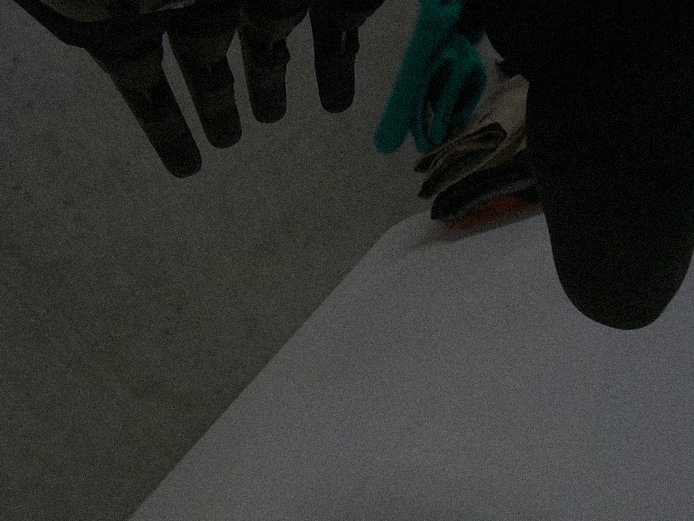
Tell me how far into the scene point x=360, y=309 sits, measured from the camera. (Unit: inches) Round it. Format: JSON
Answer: {"estimate_in": 27}
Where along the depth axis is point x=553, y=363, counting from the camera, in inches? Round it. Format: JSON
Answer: {"estimate_in": 13}
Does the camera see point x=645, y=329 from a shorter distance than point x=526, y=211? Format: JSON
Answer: {"estimate": true}
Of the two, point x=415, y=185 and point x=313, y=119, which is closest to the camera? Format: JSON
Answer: {"estimate": "point x=313, y=119"}
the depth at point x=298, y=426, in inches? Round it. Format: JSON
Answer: {"estimate_in": 19}
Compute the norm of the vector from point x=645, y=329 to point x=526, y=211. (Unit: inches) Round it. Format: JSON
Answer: {"estimate_in": 13}
